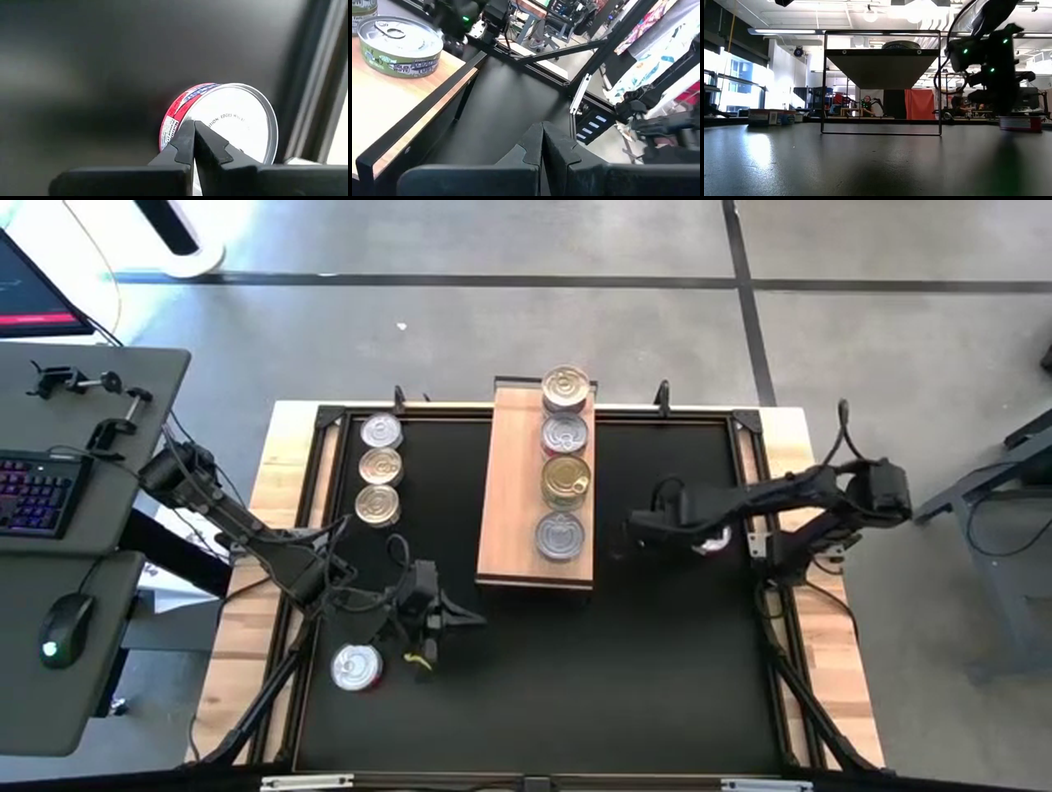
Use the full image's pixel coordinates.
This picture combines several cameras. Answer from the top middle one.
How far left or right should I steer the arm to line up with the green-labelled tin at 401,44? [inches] Left: 6.3 inches
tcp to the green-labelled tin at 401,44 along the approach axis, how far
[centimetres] 11.8 centimetres
